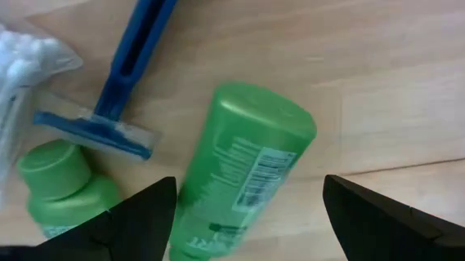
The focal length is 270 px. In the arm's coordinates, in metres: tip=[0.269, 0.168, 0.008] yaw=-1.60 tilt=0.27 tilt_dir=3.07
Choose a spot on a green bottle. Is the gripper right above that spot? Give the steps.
Green bottle: pixel (258, 135)
Where the gripper would land: (257, 190)
Offset right in the image ≈ -0.002 m
Offset up in the image ≈ 0.033 m
Image right, in the arm's axes = (cos(yaw), sin(yaw)) = (cos(-1.60), sin(-1.60)) = (-0.029, -1.000)
Image up, in the arm's axes = (-sin(yaw), cos(yaw)) = (1.000, -0.029)
Move = offset right × image right + offset up × image up = -0.002 × (-0.029, -1.000) + 0.033 × (1.000, -0.029) = (0.033, 0.001) m
Goal = tip + move = (0.269, 0.168) + (0.033, 0.001) = (0.302, 0.169) m
Distance to move = √(0.033² + 0.001²) = 0.033 m
Lined up (within 0.02 m)? 0.033 ≥ 0.02, so no
